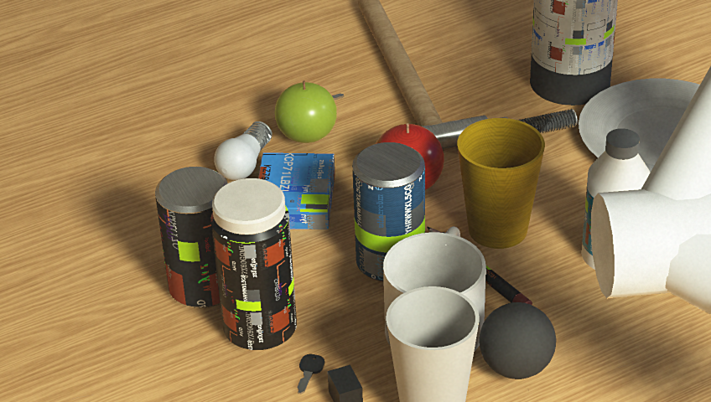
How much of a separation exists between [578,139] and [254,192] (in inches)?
17.39

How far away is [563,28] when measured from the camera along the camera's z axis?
64.06 inches

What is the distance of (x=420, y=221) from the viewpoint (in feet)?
4.73

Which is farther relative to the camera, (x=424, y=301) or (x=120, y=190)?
(x=120, y=190)

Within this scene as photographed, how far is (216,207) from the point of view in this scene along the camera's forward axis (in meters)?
1.32

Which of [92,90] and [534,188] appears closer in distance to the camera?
[534,188]

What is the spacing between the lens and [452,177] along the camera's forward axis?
159.4 centimetres

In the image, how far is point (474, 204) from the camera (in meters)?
1.48

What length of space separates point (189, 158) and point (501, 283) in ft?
1.25

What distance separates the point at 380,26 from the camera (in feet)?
5.82

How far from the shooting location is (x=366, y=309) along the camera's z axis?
1.44m

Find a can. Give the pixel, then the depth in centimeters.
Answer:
(189,234), 139.0 centimeters

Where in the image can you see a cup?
(500, 189)

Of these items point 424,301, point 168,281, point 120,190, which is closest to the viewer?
point 424,301

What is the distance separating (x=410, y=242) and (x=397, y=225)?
0.094ft

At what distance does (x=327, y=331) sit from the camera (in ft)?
4.67

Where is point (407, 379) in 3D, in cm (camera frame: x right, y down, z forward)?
(4.2, 14.7, 128.1)

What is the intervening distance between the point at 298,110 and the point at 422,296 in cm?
36.9

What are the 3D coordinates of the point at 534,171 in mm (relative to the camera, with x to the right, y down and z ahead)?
(166, -28, 1449)
